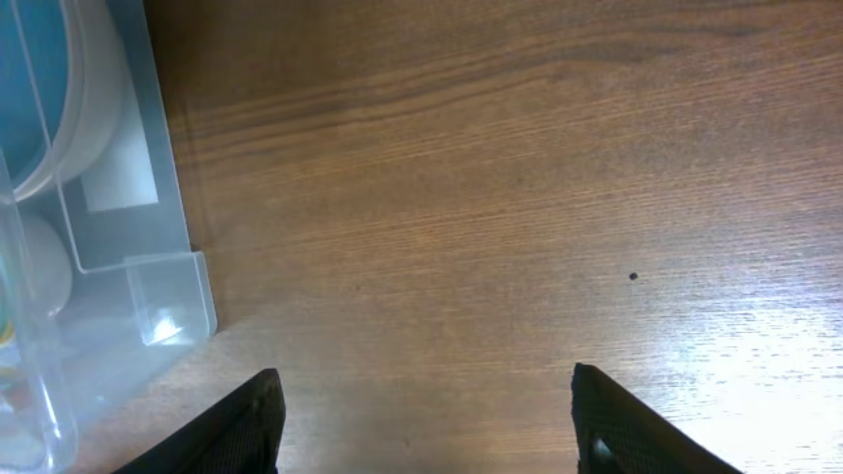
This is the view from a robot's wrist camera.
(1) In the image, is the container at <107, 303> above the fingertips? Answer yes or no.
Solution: yes
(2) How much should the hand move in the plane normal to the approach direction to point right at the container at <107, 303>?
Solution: left: 10.1 in, down: 4.9 in
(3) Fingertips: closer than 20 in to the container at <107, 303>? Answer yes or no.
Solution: yes
